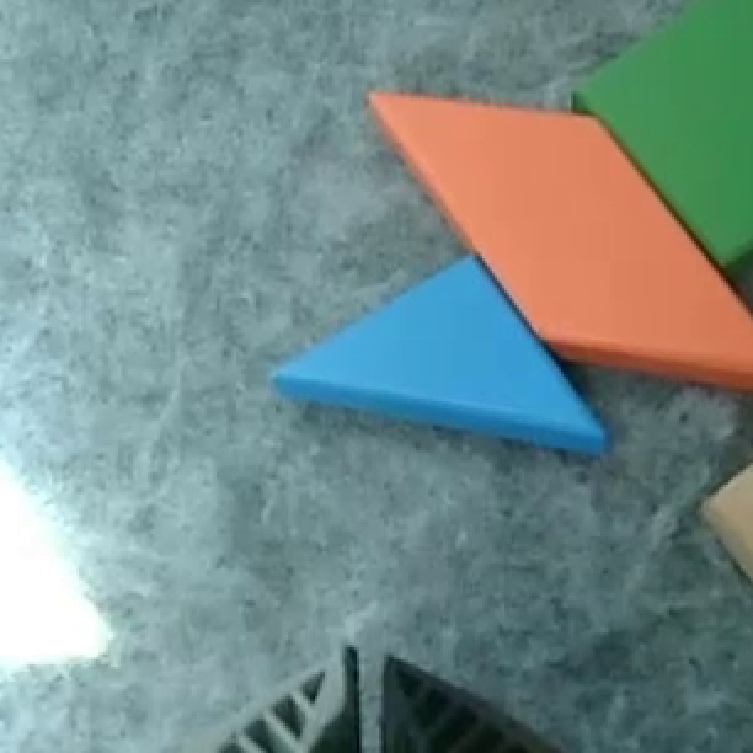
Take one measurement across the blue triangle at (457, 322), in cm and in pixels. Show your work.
True size ≈ 2.2 cm
Edges: (438, 427), (469, 258)
Size in pixels = √((469 − 438)² + (427 − 258)²) = 172 px
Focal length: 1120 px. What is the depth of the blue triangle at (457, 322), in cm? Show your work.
Depth = focal length × true size ÷ size in pixels = 1120 × 2.2 ÷ 172 = 14.3 cm
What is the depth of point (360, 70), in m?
0.16
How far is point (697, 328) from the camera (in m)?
0.14
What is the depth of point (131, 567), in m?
0.14
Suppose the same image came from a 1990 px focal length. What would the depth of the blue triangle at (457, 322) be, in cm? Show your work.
Depth = focal length × true size ÷ size in pixels = 1990 × 2.2 ÷ 172 = 25.5 cm
